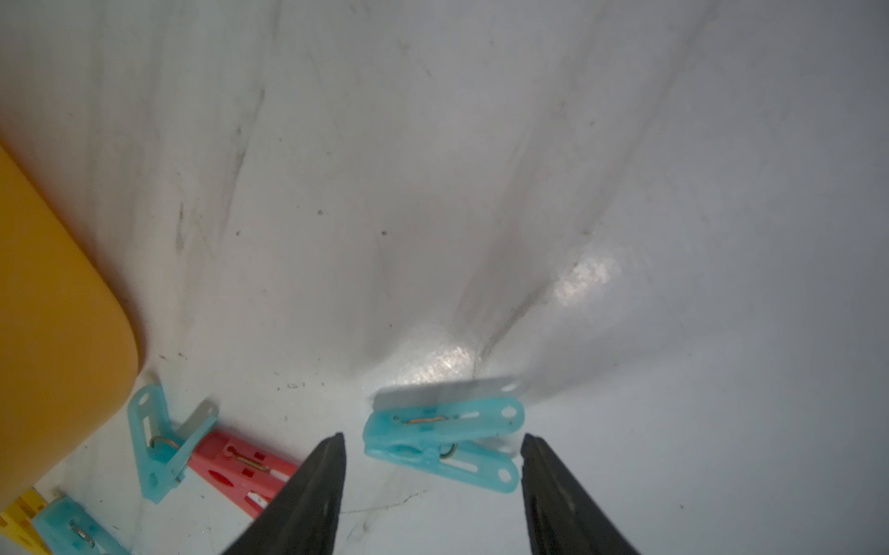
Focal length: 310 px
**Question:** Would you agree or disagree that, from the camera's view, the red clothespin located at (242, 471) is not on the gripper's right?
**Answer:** Agree.

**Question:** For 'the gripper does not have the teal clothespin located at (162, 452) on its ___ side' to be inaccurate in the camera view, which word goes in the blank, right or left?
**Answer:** Left.

